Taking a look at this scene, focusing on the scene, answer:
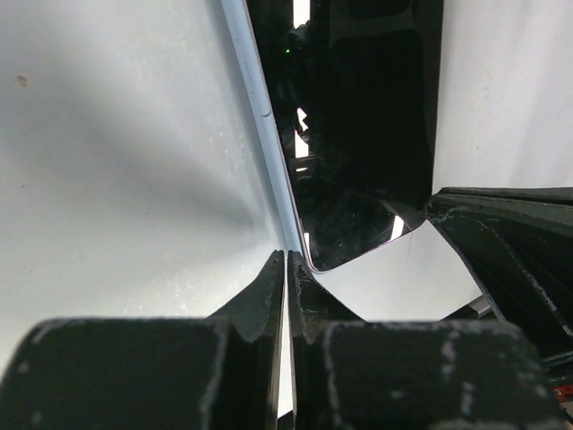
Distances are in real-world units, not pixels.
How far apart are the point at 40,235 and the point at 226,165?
0.064 meters

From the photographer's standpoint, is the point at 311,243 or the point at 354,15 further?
the point at 311,243

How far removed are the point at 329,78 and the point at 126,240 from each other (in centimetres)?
9.1

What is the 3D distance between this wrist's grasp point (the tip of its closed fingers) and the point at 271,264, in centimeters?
2.5

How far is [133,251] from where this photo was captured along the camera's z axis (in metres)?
0.127

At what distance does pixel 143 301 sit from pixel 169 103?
7.9 centimetres

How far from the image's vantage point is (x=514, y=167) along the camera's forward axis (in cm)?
23.4

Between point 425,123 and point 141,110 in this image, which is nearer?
point 141,110

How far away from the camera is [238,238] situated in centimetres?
14.8

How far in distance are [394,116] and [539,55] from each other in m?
0.109

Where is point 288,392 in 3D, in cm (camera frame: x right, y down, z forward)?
(0.0, 11.6, 22.4)

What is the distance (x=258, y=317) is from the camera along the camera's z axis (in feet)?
0.260

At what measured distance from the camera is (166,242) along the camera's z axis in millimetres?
132

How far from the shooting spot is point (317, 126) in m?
0.128

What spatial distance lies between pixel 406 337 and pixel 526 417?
11 millimetres

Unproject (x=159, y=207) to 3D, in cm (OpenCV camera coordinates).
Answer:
(-4.6, -0.2, 12.4)

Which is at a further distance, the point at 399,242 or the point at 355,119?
the point at 399,242

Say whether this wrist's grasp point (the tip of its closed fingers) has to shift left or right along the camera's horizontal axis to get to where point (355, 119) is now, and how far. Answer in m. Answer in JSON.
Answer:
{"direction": "right", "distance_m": 0.028}

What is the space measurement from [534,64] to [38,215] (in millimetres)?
240

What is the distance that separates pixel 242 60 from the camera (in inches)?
4.35

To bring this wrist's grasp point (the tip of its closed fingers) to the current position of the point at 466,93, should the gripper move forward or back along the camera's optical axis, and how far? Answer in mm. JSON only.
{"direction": "forward", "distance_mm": 24}

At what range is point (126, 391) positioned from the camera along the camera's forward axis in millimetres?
30

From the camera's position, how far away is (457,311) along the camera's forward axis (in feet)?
1.003

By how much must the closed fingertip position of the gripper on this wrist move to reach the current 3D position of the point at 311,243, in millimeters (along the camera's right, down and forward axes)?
(12, -5, 5)

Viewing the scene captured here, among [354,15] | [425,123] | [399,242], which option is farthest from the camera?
[399,242]

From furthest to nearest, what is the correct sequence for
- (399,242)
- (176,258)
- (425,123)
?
(399,242) → (425,123) → (176,258)

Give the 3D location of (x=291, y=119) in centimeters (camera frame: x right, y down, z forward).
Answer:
(0.1, -3.3, 12.2)
